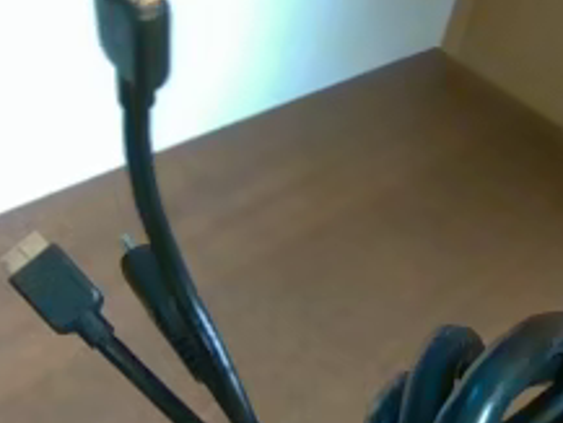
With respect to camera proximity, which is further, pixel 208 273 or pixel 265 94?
pixel 265 94

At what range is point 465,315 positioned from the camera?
0.69 meters

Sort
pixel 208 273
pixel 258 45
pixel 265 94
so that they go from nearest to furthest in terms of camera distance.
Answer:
pixel 208 273, pixel 258 45, pixel 265 94

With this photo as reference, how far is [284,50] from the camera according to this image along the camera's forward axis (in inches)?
32.65

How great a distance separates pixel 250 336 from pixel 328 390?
73 mm

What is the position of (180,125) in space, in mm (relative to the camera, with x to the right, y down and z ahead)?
(-87, -75, 783)

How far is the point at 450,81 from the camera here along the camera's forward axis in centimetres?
98.7

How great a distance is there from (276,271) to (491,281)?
0.19 meters

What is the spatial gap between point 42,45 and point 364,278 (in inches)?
11.80

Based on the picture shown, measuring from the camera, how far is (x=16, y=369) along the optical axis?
58.0cm

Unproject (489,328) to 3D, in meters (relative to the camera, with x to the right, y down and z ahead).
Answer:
(0.173, 0.097, 0.682)

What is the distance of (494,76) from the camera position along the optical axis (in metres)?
1.01

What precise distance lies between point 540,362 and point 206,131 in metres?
0.72

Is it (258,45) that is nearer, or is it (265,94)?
(258,45)

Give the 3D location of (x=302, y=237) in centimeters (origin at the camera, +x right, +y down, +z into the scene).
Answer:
(2.0, 2.3, 72.9)

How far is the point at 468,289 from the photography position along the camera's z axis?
715 millimetres

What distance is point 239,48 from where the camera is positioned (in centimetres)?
78.0

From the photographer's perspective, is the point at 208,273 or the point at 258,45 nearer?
the point at 208,273

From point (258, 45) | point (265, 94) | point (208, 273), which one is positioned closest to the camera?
point (208, 273)

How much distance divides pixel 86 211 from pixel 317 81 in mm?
305

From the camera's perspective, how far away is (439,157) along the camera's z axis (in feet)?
2.83

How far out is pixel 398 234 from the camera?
755 millimetres

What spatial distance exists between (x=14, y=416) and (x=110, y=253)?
0.531ft
